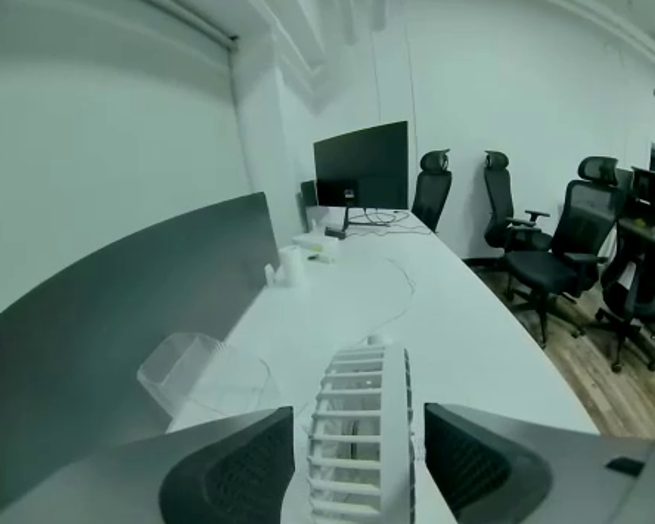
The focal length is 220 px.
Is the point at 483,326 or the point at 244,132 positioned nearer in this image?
the point at 483,326

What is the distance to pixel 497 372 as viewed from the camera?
24.3 centimetres

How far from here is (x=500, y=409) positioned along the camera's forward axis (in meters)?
0.191

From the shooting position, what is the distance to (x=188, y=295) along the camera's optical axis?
0.340m

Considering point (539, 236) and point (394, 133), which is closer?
point (394, 133)

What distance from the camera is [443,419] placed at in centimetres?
5.7

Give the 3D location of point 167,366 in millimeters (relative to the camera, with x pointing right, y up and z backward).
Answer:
(-221, -132, -254)

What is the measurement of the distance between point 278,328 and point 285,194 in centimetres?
79.8

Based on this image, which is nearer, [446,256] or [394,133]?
[446,256]

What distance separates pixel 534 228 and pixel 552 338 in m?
0.805

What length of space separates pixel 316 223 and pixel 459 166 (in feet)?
5.061

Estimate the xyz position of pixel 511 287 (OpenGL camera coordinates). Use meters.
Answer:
(1.524, -0.164, -1.484)

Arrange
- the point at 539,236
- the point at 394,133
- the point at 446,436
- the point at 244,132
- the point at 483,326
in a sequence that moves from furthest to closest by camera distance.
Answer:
the point at 539,236 → the point at 244,132 → the point at 394,133 → the point at 483,326 → the point at 446,436

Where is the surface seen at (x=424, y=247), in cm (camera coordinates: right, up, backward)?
(34.7, 6.1, -76.3)

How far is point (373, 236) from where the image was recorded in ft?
3.086

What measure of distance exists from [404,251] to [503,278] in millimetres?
1803

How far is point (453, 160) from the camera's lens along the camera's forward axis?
5.918 feet

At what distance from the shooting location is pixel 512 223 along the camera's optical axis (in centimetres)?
135.1

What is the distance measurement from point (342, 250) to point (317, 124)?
150.4cm

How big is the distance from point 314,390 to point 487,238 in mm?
2054

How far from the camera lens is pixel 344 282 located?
0.588 metres

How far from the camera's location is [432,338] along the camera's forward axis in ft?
1.116

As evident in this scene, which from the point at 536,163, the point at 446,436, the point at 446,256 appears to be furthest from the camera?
the point at 536,163
